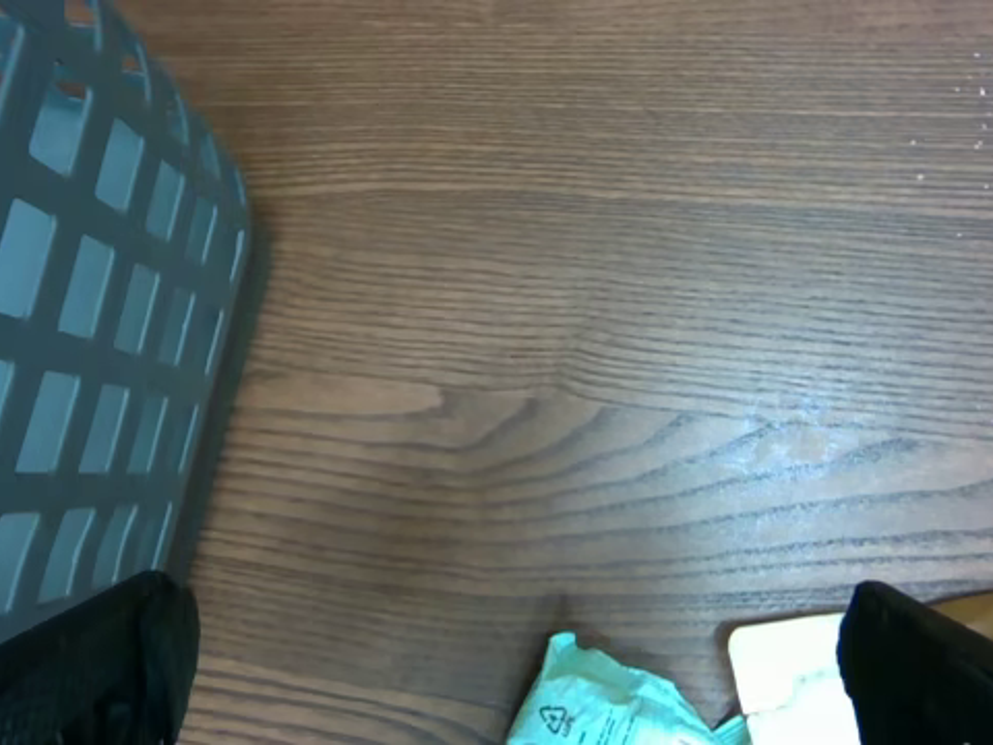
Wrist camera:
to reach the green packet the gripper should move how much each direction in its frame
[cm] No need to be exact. right 3 centimetres, down 13 centimetres, forward 9 centimetres
